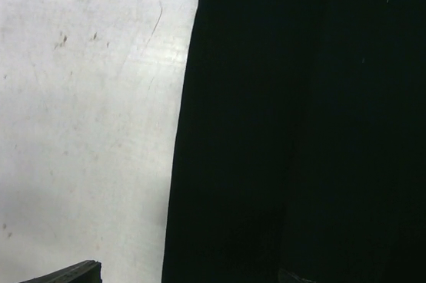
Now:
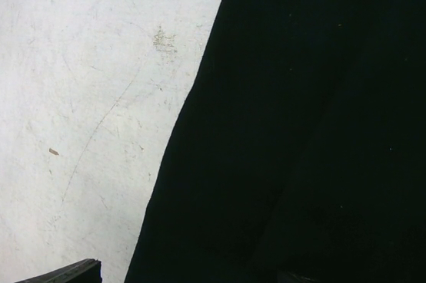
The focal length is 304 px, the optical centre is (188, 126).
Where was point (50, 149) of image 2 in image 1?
out of view
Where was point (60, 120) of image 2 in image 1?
out of view
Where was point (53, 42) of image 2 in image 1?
out of view
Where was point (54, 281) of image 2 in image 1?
on the gripper
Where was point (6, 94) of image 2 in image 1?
out of view
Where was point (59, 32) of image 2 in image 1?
out of view
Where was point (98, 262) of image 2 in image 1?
on the gripper
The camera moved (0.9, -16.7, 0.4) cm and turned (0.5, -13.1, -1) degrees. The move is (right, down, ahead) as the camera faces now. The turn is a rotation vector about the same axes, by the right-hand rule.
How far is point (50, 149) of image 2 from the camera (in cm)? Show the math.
In image 1: out of view, so can't triangulate
Depth ≈ 22.3 cm
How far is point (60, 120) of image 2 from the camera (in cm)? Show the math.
In image 1: out of view, so can't triangulate
Depth ≈ 21.5 cm
